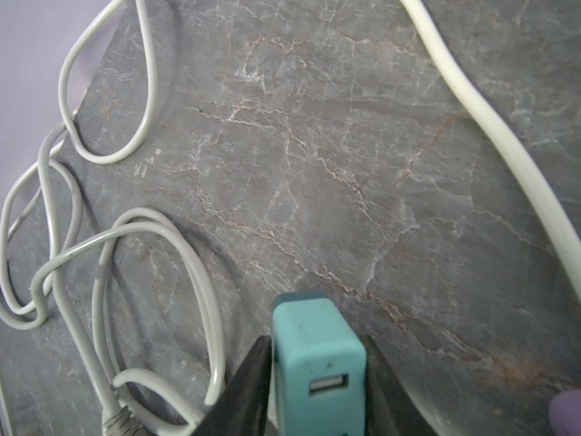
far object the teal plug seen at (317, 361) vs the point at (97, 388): The point at (97, 388)
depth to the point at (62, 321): 26cm
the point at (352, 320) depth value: 12cm
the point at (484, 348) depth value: 9cm
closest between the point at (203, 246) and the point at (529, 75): The point at (529, 75)
